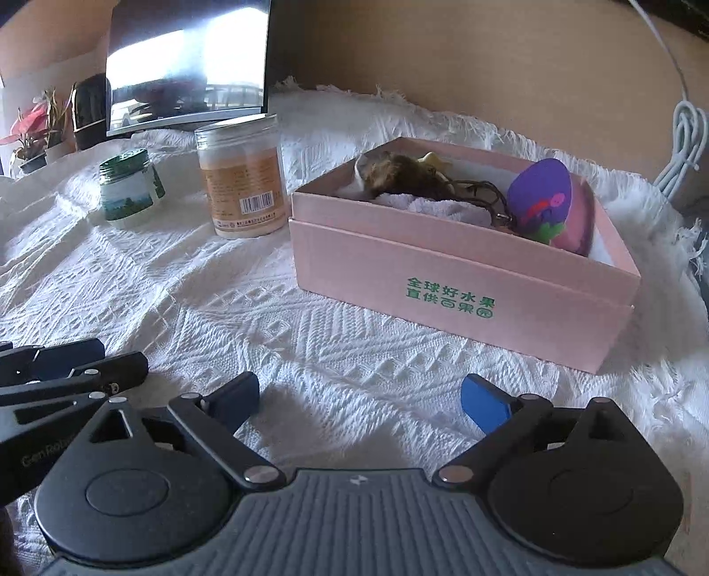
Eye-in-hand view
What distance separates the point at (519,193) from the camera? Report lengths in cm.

25.1 cm

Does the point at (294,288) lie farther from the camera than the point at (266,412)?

yep

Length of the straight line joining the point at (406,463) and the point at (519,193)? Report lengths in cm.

23.6 cm

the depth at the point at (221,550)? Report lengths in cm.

3.6 cm

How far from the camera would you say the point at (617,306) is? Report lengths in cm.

13.1 cm

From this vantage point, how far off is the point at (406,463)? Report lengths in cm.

12.8 cm

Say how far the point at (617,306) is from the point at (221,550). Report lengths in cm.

18.5 cm

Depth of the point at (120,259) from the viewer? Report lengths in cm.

25.0 cm

